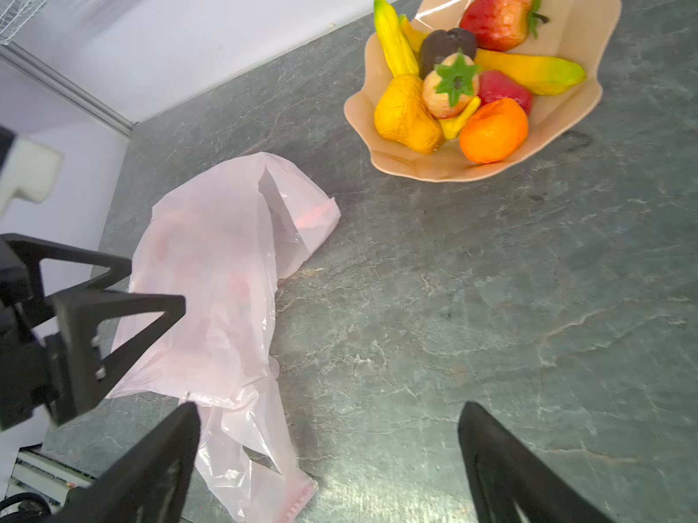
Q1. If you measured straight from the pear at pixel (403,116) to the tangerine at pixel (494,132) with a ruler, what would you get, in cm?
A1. 9.0 cm.

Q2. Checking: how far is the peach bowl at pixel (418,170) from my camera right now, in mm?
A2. 326 mm.

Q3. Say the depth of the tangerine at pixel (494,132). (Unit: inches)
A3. 10.9 in.

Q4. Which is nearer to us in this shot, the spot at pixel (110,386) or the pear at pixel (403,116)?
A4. The spot at pixel (110,386).

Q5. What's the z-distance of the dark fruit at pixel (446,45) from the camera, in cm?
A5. 30.4 cm.

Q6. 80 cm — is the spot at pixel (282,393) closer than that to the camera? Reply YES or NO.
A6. YES.

